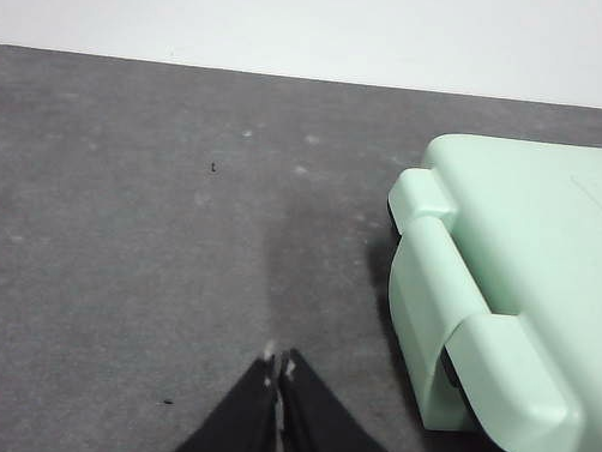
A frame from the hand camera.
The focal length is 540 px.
**Question:** How long would a straight line from the flat cover near (522, 297) to point (327, 216) be? No need to be exact. Tell me briefly.
**Answer:** The straight-line distance between the flat cover near (522, 297) and point (327, 216) is 21 cm.

**Question:** please estimate depth for the flat cover near (522, 297)
No need to be exact. Tell me briefly.
**Answer:** Seen from the camera, the flat cover near (522, 297) lies at a depth of 22 cm.

**Question:** Now find how far point (167, 0) is from point (452, 155). No need to be exact. Tell me briefly.
**Answer:** The distance separating point (452, 155) and point (167, 0) is roughly 46 cm.

**Question:** how much further back is point (327, 216) compared to point (312, 283)
No need to be exact. Tell me briefly.
**Answer:** Subtracting the depth of point (312, 283) from that of point (327, 216) gives 7 cm.

**Question:** Who's farther from the camera here, point (167, 0) or point (116, 295)? Tell me briefly.
**Answer:** Seen from the camera, of point (167, 0) and point (116, 295) the further one is point (167, 0).

**Question:** Tell me whether point (452, 155) is closer to the camera than point (294, 163). Write 1 for yes and 0 for no.
**Answer:** 1

**Question:** In the actual world, point (245, 89) is how far from point (116, 295)? No need to be exact. Tell me briefly.
**Answer:** The direct distance between point (245, 89) and point (116, 295) works out to 39 cm.

